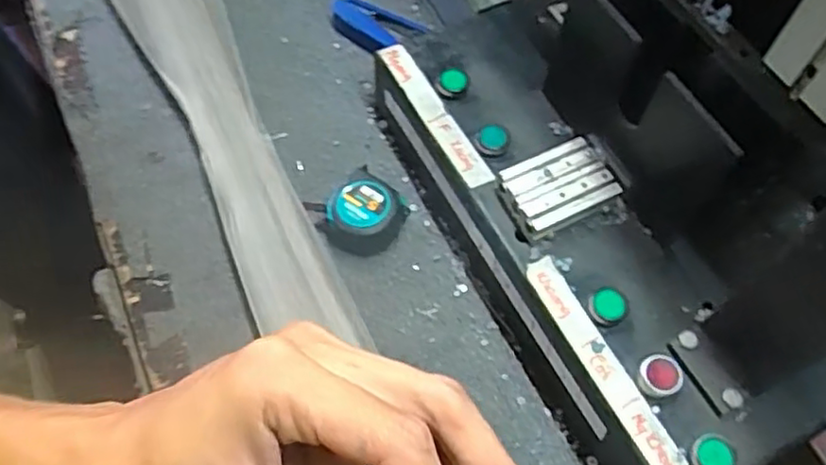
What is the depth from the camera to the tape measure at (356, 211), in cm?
61.0
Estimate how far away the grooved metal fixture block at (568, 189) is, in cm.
53.9
